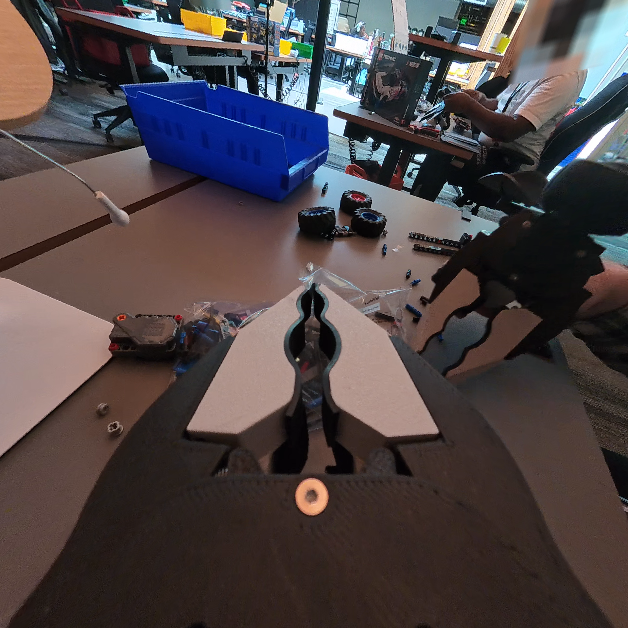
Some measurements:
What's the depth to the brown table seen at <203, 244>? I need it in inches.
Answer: 13.4
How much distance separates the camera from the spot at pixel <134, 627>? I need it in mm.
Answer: 36
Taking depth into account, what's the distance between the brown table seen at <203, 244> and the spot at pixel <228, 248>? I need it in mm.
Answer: 30
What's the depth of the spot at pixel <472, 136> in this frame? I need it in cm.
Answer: 159.1
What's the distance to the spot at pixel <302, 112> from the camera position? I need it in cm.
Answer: 52.3
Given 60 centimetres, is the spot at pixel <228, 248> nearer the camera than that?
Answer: yes
